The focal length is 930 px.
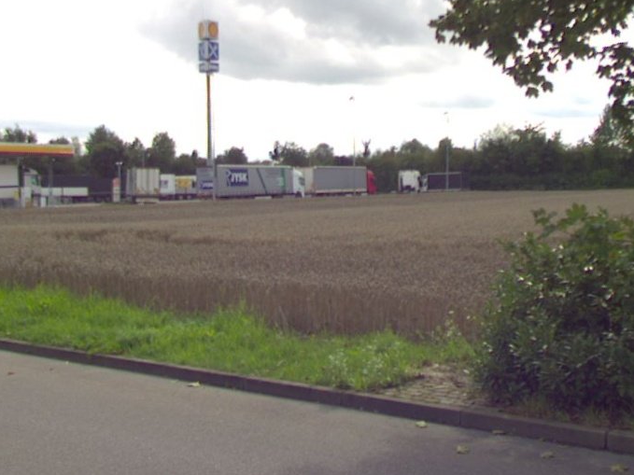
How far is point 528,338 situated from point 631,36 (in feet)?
8.13

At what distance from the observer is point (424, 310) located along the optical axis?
9.42 meters

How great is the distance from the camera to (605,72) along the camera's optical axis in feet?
24.1

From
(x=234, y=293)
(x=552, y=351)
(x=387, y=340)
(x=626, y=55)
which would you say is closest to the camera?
(x=552, y=351)

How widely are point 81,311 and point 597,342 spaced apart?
6.36 m

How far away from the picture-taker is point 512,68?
7.49 metres

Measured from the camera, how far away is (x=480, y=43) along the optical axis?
7441 millimetres

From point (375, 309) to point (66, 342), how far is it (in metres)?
3.19

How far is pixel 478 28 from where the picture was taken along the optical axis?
7.26 m

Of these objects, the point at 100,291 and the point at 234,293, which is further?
the point at 100,291

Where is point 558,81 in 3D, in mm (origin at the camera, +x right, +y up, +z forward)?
(1934, 1225, 7578)

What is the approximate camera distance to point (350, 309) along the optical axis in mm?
9987

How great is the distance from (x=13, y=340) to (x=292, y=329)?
2971 millimetres

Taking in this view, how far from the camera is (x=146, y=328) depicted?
9.81 meters

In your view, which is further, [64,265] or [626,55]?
[64,265]

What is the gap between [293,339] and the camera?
932 centimetres

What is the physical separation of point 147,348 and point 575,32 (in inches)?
184

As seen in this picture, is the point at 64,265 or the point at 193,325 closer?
the point at 193,325

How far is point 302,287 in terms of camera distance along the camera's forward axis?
10319 mm

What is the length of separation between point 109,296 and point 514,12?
6.75m

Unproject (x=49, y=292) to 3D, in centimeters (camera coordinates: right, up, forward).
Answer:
(-347, -69, 1193)

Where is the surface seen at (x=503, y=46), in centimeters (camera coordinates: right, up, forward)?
(139, 140, 703)

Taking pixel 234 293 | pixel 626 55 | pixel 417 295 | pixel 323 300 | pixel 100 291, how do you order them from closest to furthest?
pixel 626 55 → pixel 417 295 → pixel 323 300 → pixel 234 293 → pixel 100 291
